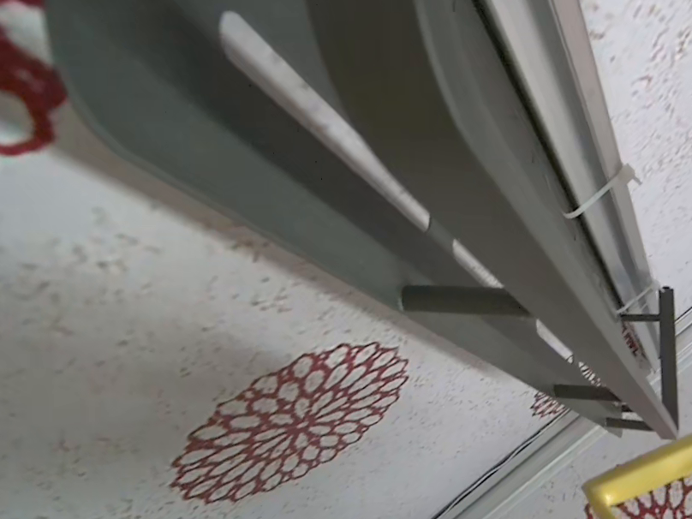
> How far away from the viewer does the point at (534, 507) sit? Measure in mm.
about 742 mm
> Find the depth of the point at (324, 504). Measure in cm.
about 54.8 cm
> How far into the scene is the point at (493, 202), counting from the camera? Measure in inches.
about 2.7 in
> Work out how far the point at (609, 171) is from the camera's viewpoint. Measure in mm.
about 281 mm
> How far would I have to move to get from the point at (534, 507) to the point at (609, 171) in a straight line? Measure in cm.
about 59.3 cm
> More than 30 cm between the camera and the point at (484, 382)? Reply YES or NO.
YES
